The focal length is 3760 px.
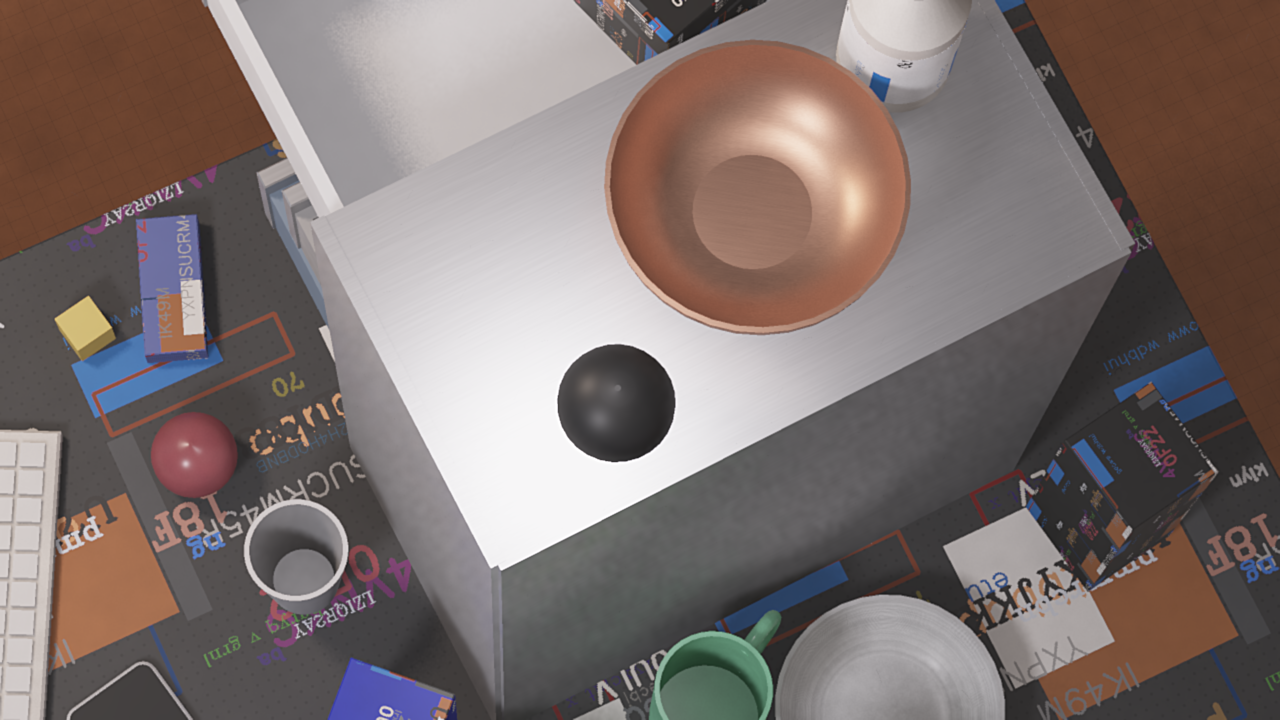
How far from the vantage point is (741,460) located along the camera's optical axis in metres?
2.052

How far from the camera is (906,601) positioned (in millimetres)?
2489

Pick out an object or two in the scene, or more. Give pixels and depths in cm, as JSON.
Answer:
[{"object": "block", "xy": [85, 328], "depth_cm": 252.8}, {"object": "cup", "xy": [297, 555], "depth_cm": 251.6}]

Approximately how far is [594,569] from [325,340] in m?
0.487

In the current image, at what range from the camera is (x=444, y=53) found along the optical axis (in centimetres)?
218.0

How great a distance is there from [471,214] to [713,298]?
0.141 m

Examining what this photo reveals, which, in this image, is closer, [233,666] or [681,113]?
[681,113]

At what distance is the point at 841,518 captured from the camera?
2.385m

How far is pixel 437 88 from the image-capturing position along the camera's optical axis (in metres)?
2.174

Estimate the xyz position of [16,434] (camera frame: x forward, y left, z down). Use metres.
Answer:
(2.521, 0.418, 0.050)

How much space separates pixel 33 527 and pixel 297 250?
28.2 cm

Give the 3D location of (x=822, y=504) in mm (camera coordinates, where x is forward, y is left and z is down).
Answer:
(2304, -112, 88)

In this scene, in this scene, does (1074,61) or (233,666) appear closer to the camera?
(233,666)

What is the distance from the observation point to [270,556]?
2489mm

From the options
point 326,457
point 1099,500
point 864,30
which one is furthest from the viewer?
point 326,457

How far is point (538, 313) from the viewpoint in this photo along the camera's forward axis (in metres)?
2.039

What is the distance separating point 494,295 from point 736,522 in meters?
0.257

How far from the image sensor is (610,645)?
2.392 meters
